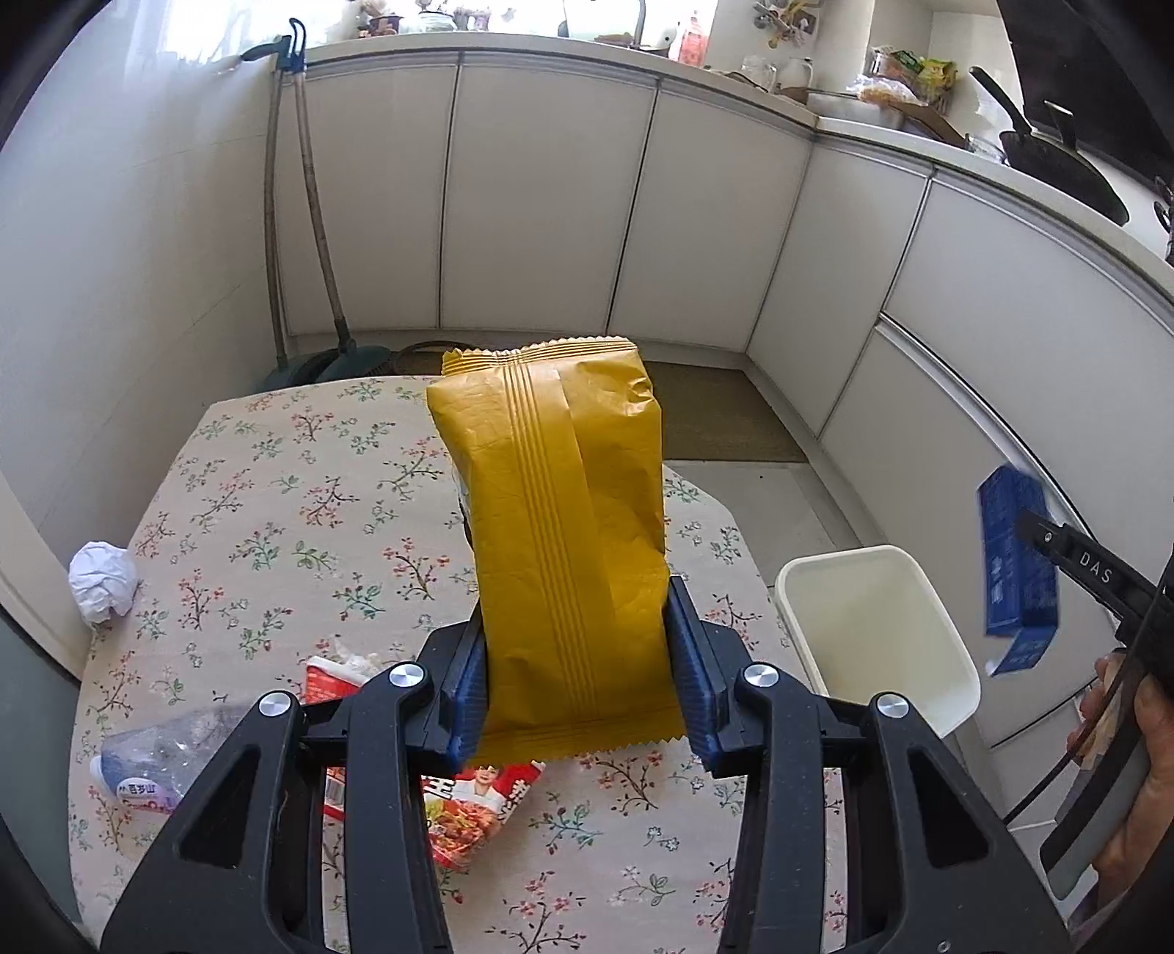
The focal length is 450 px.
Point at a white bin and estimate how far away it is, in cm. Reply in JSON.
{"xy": [877, 639], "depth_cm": 45.6}
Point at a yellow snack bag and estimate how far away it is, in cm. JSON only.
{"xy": [566, 529], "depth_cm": 9.6}
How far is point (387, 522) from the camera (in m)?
0.354
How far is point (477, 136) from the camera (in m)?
0.689
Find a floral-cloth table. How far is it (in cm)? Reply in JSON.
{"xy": [309, 470], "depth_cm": 37.0}
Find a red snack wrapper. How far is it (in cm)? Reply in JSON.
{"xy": [470, 815], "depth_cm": 18.4}
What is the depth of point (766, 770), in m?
0.052
